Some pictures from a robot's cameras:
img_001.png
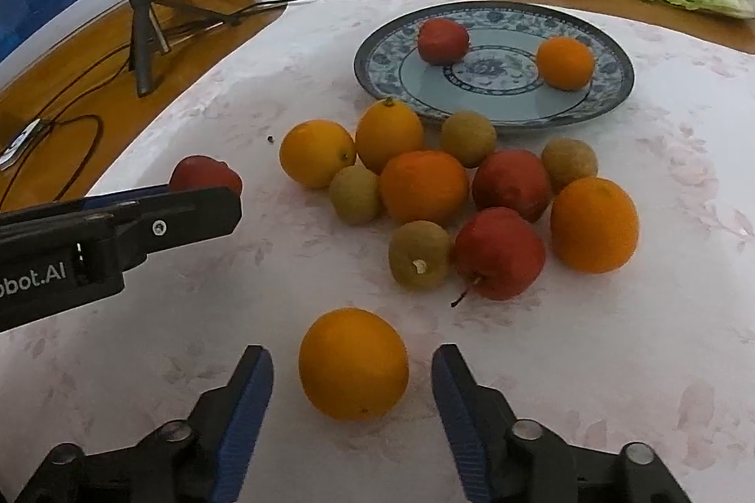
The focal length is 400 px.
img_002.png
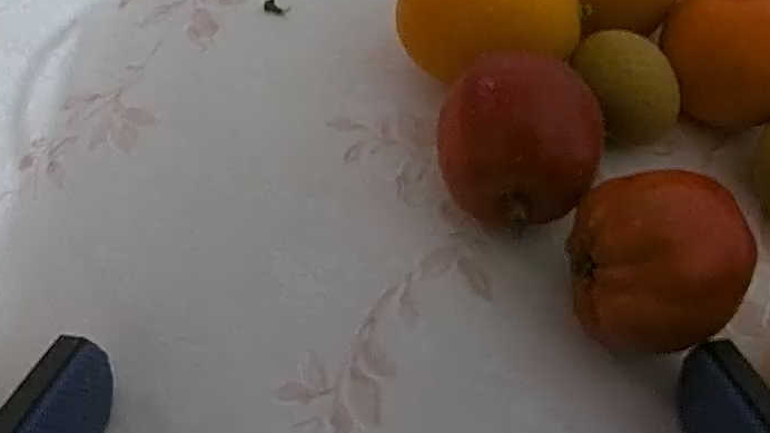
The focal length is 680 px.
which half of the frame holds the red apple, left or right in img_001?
Left

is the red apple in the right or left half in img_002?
Right

